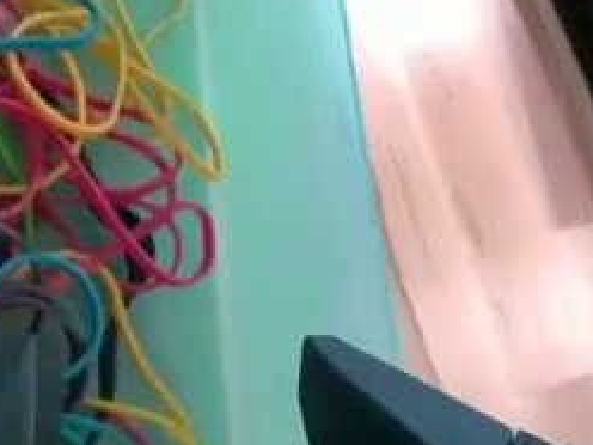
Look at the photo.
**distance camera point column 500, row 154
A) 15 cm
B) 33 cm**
B

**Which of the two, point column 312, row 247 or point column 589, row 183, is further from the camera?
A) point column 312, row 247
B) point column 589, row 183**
B

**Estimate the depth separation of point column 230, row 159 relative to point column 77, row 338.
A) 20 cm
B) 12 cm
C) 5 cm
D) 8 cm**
D

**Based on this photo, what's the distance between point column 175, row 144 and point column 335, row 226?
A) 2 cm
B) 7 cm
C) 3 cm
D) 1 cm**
B

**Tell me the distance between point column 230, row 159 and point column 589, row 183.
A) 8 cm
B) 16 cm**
B

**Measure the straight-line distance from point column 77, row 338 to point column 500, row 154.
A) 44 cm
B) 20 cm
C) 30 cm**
B

